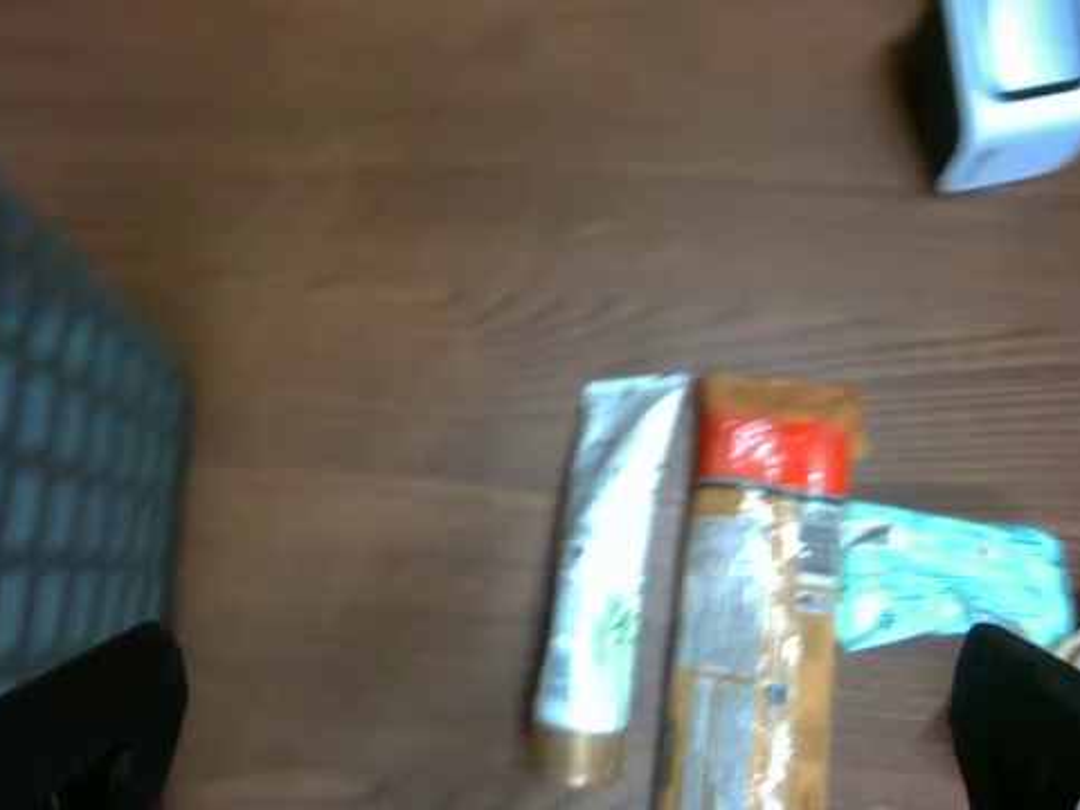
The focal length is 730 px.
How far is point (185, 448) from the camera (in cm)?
43.3
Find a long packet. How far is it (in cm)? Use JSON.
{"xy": [752, 676], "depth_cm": 37.0}
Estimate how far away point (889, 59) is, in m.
0.506
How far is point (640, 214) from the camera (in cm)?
47.5
